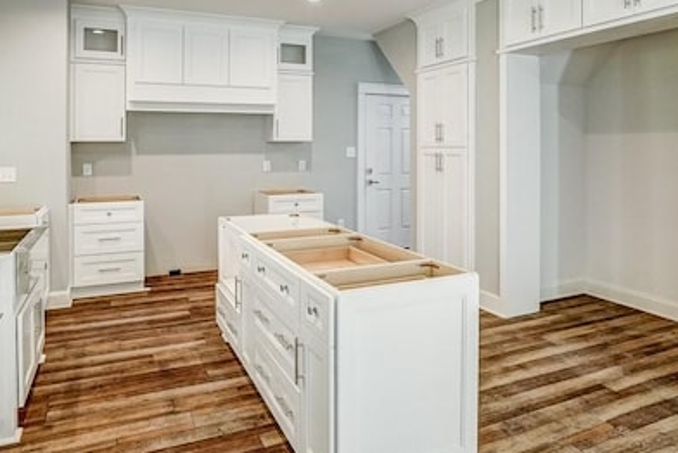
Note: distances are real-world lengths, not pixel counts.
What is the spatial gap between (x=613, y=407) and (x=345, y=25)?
430cm

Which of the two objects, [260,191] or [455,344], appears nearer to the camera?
[455,344]

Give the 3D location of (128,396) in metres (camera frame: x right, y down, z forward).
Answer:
(-1.12, 0.90, 3.06)

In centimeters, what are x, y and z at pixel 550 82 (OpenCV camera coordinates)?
(179, -122, 451)

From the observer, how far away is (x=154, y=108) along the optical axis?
5.24 m

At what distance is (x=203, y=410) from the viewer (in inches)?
114

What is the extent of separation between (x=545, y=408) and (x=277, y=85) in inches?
160

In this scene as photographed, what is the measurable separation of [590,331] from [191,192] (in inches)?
158

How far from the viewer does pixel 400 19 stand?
528cm

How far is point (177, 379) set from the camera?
3275 millimetres

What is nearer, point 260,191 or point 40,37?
point 40,37

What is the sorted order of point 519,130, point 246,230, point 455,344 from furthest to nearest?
1. point 519,130
2. point 246,230
3. point 455,344

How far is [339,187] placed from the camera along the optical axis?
6525 millimetres

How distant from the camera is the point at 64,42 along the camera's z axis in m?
4.50

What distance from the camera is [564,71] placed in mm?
4441

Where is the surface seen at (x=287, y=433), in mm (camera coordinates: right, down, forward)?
(-219, 893, 2490)

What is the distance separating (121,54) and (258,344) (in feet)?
11.3

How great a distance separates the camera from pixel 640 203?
4372 mm

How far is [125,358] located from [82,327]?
0.84m

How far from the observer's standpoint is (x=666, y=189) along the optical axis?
4.15 m

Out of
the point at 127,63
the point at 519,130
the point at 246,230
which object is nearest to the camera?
the point at 246,230

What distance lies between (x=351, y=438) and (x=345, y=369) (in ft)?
0.82

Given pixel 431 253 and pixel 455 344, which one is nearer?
pixel 455 344
